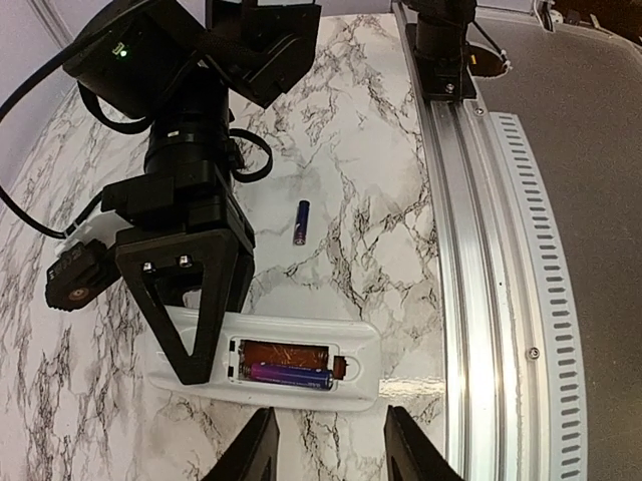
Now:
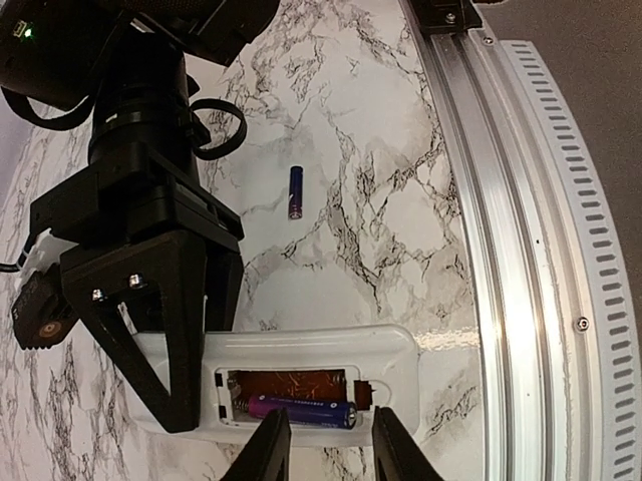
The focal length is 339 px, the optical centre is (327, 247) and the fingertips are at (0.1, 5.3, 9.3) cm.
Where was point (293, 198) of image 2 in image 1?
[299, 227]
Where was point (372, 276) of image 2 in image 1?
[360, 299]
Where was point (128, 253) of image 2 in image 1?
[183, 239]
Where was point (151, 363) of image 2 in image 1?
[178, 328]
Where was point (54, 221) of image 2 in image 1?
[130, 204]
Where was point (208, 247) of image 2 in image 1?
[239, 246]
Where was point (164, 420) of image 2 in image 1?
[182, 373]
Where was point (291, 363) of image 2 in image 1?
[289, 338]
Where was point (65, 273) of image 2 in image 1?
[121, 246]
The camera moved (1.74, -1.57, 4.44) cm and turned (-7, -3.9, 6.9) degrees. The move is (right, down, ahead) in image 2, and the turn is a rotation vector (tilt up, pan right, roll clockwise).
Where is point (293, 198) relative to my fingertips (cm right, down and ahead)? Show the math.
Match in image 1: (299, 227)
Lens distortion: small
With the camera's turn undone = (299, 227) rotated by (7, 3.9, -6.9) degrees = (317, 187)
Parallax in x = 317 - 293 = 24 px
Pixels from centre = 317 - 327 = -10 px
Depth = (focal length * move right - pixels from centre * move ahead) / parallax = (339 * 1.74 - (-10) * 4.44) / 24 = (589.86 - (-44.4)) / 24 = 634.26 / 24 = 26.4 cm
Right of the camera = (x - centre x) * depth / focal length = (293 - 327) * 26.4 / 339 = -2.6 cm
Down from the camera = (y - centre y) * depth / focal length = (198 - 247) * 26.4 / 339 = -3.8 cm
Offset = (right, down, depth) - fingertips = (-2.6, -3.8, 26.4) - (0.1, 5.3, 9.3) = (-2.7, -9.1, 17.1) cm
Between the fingers? no
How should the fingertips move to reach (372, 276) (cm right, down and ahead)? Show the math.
Match in image 1: (360, 299)
Lens distortion: small
With the camera's turn undone = (360, 299) rotated by (7, 3.9, -6.9) degrees = (387, 252)
Parallax in y = 252 - 276 = -24 px
Pixels from centre = 252 - 247 = 5 px
Depth = (focal length * move down - pixels from centre * move ahead) / parallax = (339 * (-1.57) - 5 * 4.44) / (-24) = (-532.23 - 22.2) / (-24) = -554.43 / (-24) = 23.1 cm
Right of the camera = (x - centre x) * depth / focal length = (372 - 327) * 23.1 / 339 = 3.1 cm
Down from the camera = (y - centre y) * depth / focal length = (276 - 247) * 23.1 / 339 = 2.0 cm
Offset = (right, down, depth) - fingertips = (3.1, 2.0, 23.1) - (0.1, 5.3, 9.3) = (3.0, -3.3, 13.8) cm
Between the fingers? no
